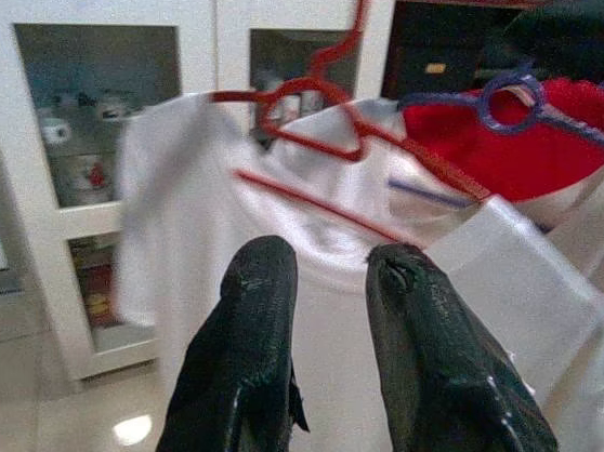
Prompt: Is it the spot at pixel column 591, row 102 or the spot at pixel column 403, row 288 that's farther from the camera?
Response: the spot at pixel column 591, row 102

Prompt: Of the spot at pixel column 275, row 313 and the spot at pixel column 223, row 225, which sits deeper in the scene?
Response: the spot at pixel column 223, row 225

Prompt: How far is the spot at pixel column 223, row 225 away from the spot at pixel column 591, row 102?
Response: 29.3 centimeters

